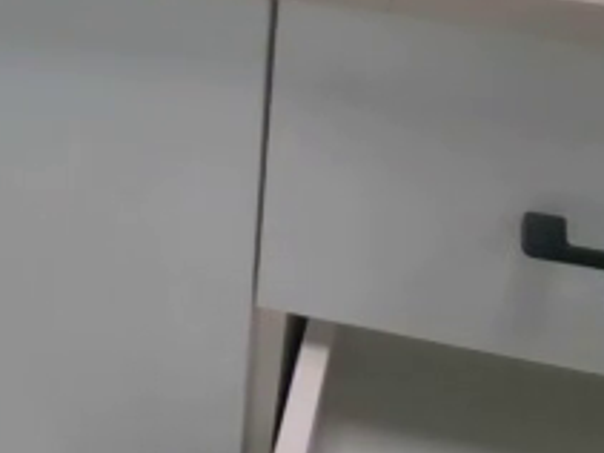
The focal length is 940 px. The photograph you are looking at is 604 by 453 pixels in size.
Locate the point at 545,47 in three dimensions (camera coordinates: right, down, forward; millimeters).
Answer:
(102, -76, 427)

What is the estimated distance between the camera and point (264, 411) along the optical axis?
634mm

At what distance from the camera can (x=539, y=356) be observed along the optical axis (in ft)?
1.80

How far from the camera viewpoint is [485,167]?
471 millimetres

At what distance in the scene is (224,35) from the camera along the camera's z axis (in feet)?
1.48

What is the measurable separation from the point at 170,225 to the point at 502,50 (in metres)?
0.21

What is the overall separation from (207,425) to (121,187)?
209 mm

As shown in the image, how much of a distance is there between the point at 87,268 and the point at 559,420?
38.3 centimetres

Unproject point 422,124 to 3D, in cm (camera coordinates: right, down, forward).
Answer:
(5.5, -4.7, 46.3)

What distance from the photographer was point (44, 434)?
705 millimetres

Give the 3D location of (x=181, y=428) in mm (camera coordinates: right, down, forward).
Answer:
(-88, 145, 660)

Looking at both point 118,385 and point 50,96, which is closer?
point 50,96

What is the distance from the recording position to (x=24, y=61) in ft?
1.58

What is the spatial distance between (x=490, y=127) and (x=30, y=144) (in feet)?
0.81

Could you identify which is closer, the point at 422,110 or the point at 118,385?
the point at 422,110

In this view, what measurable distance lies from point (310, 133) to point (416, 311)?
0.13 m

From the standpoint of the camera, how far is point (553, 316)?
52.5 centimetres

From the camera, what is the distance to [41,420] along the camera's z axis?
0.69m

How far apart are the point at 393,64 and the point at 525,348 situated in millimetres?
193

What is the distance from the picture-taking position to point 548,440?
2.346 feet
